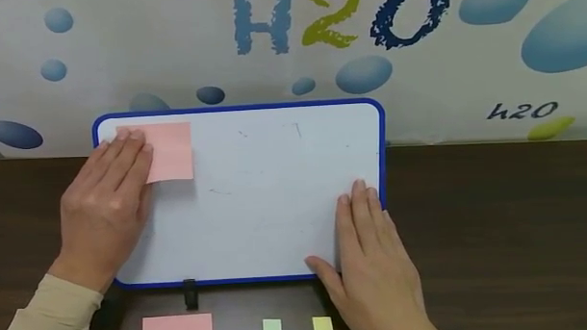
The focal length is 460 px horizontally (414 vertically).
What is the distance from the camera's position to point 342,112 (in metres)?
0.488

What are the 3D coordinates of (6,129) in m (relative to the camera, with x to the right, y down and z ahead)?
(-0.364, -0.052, 0.536)

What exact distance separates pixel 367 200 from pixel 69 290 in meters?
0.308

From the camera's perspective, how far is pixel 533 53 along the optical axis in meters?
0.540

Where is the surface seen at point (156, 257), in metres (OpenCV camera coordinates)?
(-0.145, 0.110, 0.472)

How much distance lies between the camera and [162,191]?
46.5 cm

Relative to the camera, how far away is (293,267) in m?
0.505

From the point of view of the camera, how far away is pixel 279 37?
0.462m

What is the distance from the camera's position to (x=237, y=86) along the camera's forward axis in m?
0.523

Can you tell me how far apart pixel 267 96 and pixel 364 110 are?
0.117m

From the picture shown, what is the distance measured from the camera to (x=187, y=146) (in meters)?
0.465

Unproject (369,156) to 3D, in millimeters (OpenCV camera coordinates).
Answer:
(76, -9, 501)

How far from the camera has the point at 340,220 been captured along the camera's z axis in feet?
1.594

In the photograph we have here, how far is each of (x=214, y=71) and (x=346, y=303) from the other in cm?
29.6

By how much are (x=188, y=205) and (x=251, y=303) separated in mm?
146

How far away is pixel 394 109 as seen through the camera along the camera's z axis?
656 mm
